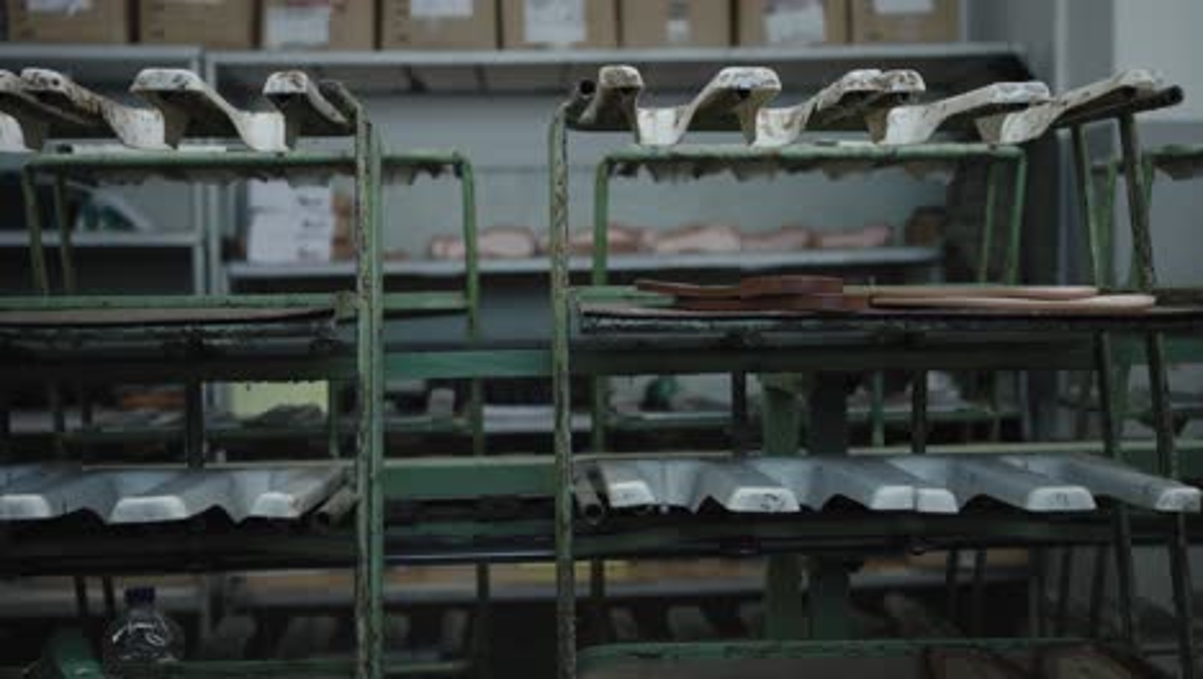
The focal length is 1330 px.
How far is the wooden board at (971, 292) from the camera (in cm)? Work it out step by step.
Edges: (844, 290), (1098, 292)
Actual span ≈ 31.5 cm
Span in the image = √((1098 − 844)² + (292 − 290)²) = 254 px
Depth = focal length × actual span / span in the image = 1330 × 31.5 / 254 = 164.9 cm
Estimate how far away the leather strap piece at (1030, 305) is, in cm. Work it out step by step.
Edges: (871, 303), (1156, 303)
Actual span ≈ 33.4 cm
Span in the image = 1156 − 871 = 285 px
Depth = focal length × actual span / span in the image = 1330 × 33.4 / 285 = 155.9 cm
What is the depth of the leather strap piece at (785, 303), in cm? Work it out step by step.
Edges: (676, 303), (869, 303)
Actual span ≈ 22.6 cm
Span in the image = 869 − 676 = 193 px
Depth = focal length × actual span / span in the image = 1330 × 22.6 / 193 = 155.7 cm
